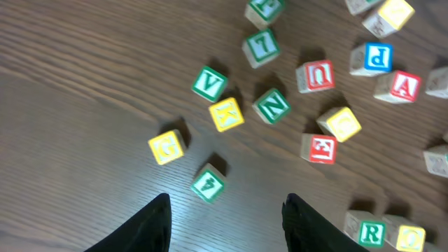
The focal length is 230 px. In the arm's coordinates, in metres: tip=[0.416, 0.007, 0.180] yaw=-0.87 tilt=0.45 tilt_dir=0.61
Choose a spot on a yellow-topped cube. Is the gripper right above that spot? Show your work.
Yellow-topped cube: pixel (225, 110)
Spot straight below the gripper: (217, 151)
Error right in the image ≈ 0.006 m
Error up in the image ≈ 0.050 m
Image right, in the arm's axes = (cos(yaw), sin(yaw)) = (cos(-0.87), sin(-0.87)) = (0.645, -0.764)
Image up, in the arm's axes = (-sin(yaw), cos(yaw)) = (0.764, 0.645)
Move = error right × image right + error up × image up = 0.006 × (0.645, -0.764) + 0.050 × (0.764, 0.645) = (0.042, 0.028) m
Target = tip + move = (0.416, 0.007) + (0.042, 0.028) = (0.458, 0.035) m
Distance to move = √(0.042² + 0.028²) = 0.050 m
Lined up (within 0.02 m)? 0.050 ≥ 0.02, so no
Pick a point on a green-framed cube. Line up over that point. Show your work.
Green-framed cube: pixel (208, 86)
Spot straight below the gripper: (217, 151)
Error right in the image ≈ -0.011 m
Error up in the image ≈ 0.075 m
Image right, in the arm's axes = (cos(yaw), sin(yaw)) = (cos(-0.87), sin(-0.87)) = (0.645, -0.764)
Image up, in the arm's axes = (-sin(yaw), cos(yaw)) = (0.764, 0.645)
Move = error right × image right + error up × image up = -0.011 × (0.645, -0.764) + 0.075 × (0.764, 0.645) = (0.050, 0.057) m
Target = tip + move = (0.416, 0.007) + (0.050, 0.057) = (0.466, 0.064) m
Distance to move = √(0.050² + 0.057²) = 0.076 m
Lined up before the move (within 0.02 m)? 0.076 ≥ 0.02, so no
